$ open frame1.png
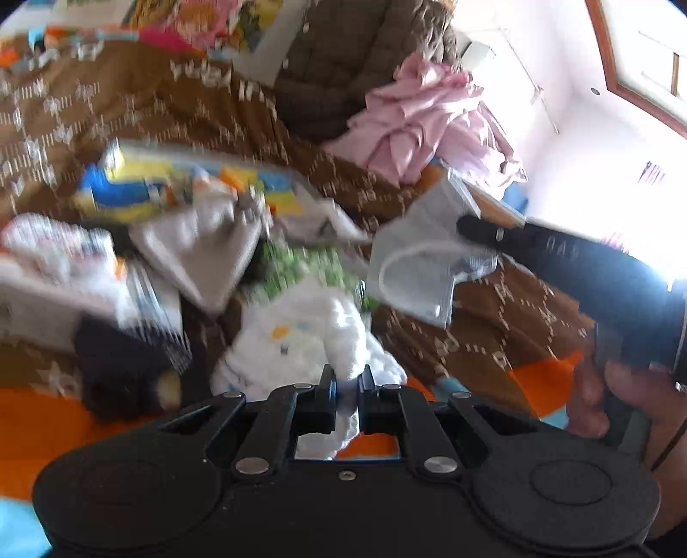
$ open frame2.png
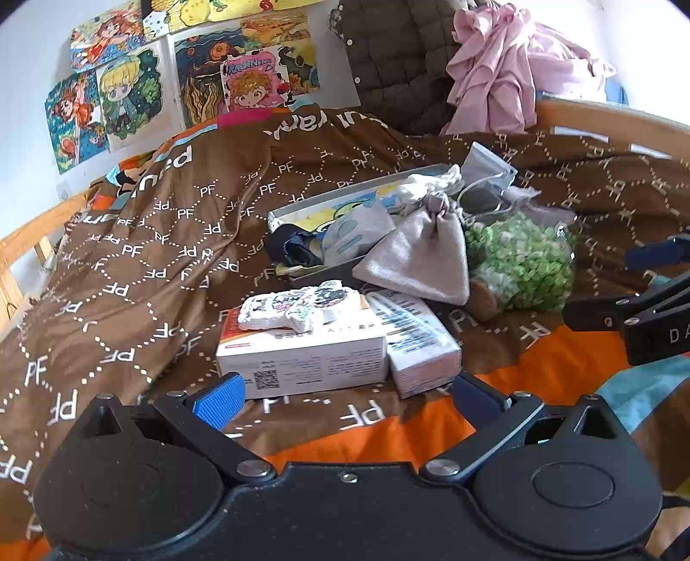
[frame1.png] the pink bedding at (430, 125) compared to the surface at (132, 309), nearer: The surface at (132, 309)
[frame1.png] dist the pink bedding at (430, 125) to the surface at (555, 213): 97.9 inches
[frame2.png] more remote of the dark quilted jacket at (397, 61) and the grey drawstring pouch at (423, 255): The dark quilted jacket
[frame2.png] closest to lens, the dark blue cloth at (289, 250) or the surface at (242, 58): The dark blue cloth at (289, 250)
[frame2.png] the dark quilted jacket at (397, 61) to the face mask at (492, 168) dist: 25.5 inches
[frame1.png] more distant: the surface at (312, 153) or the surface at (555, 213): The surface at (555, 213)
